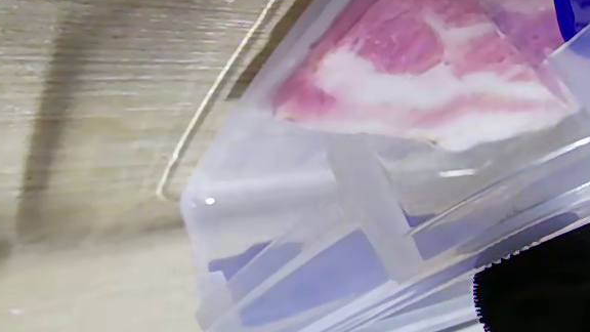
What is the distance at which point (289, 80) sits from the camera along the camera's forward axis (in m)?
0.14

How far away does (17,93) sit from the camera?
0.12 meters

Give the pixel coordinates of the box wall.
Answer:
(345,273)

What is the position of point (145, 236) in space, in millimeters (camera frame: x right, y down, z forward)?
(-58, 27, 212)

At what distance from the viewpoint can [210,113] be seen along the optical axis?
152 millimetres

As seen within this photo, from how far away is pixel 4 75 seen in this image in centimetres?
11.0

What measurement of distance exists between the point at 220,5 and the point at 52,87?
4.0cm

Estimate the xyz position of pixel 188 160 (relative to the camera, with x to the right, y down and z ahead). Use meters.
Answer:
(-0.033, -0.002, 0.171)

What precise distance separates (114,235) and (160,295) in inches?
4.14

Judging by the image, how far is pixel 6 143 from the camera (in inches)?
5.05

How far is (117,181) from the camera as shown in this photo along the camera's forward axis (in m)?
0.17

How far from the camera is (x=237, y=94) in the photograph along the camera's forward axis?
14.8 cm

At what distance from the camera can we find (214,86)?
0.14m
